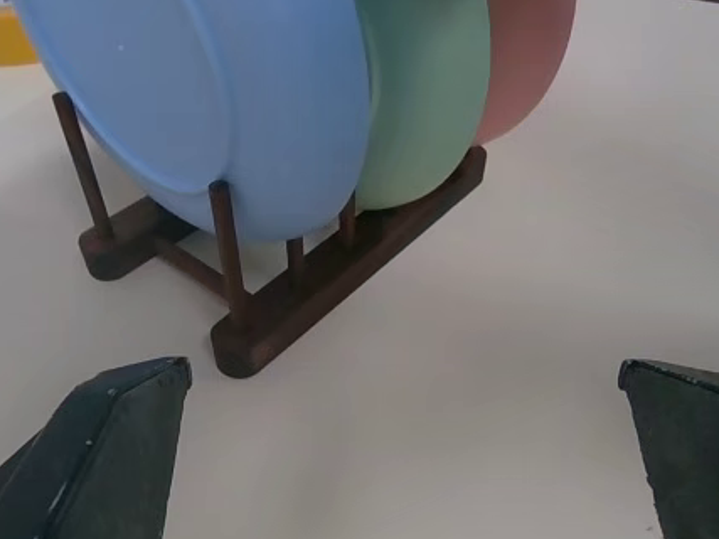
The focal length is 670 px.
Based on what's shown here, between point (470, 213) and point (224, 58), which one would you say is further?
point (470, 213)

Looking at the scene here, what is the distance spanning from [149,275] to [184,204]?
0.064 meters

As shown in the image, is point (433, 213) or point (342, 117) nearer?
point (342, 117)

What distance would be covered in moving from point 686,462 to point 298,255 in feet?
0.688

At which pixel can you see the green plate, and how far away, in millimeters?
(423, 49), 248 millimeters

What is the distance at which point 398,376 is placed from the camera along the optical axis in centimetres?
28.1

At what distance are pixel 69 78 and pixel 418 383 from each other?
0.618 feet

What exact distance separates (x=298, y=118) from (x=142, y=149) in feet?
0.287

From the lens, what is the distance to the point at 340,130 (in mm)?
215

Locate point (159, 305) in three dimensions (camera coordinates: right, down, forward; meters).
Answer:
(-0.093, 0.017, 0.306)

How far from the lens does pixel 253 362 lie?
0.882 feet

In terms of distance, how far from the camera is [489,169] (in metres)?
0.388

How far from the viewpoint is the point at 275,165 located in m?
0.221

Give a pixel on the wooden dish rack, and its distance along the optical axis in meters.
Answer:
(322, 282), 0.291 meters

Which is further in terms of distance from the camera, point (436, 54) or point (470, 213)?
point (470, 213)

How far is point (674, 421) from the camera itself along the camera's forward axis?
8.9 centimetres

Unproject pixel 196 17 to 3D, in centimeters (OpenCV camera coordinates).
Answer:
(-4.6, -7.1, 19.2)

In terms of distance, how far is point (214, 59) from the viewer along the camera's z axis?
198 millimetres

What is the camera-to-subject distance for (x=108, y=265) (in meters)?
0.311

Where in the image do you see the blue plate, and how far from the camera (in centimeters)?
(187, 68), 21.3 centimeters

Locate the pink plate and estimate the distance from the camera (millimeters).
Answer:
(527,17), 264 millimeters
